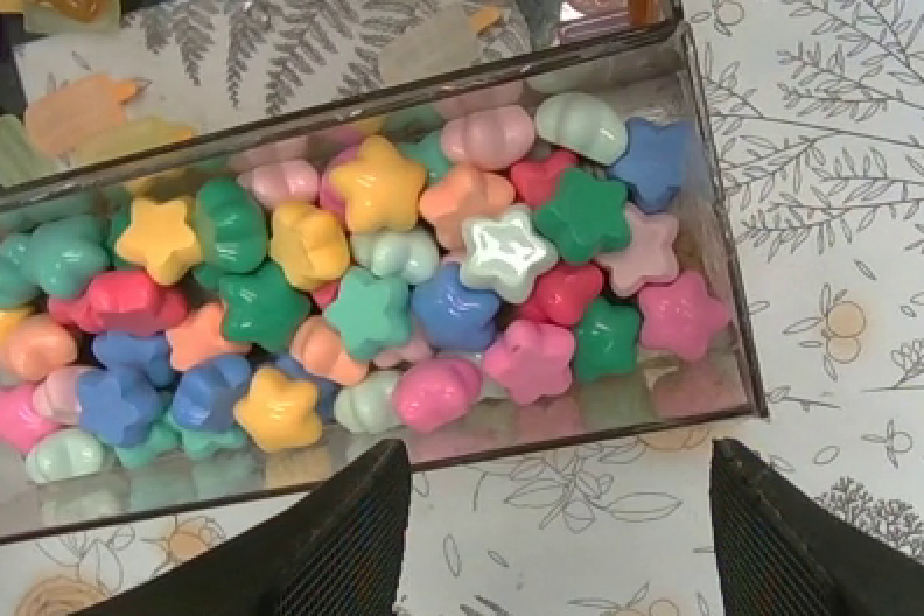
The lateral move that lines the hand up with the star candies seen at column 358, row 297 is 51 millimetres to the left.
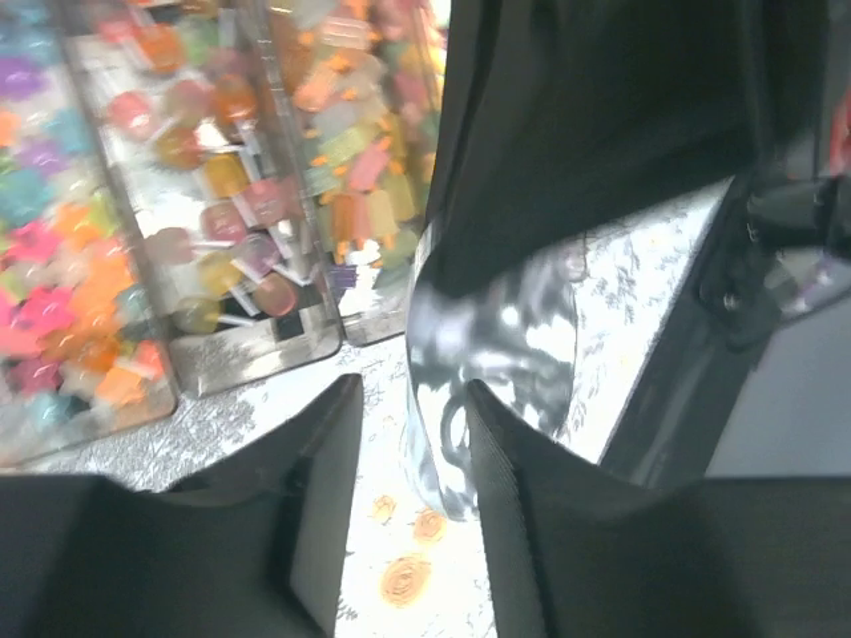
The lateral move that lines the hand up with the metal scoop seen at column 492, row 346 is 24 millimetres to the right.
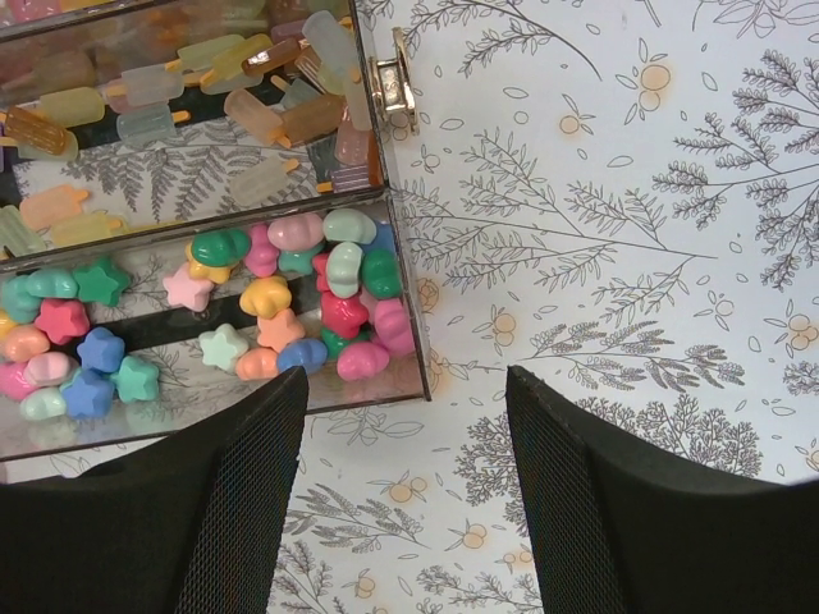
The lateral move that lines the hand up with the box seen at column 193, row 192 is 105 millimetres to the left.
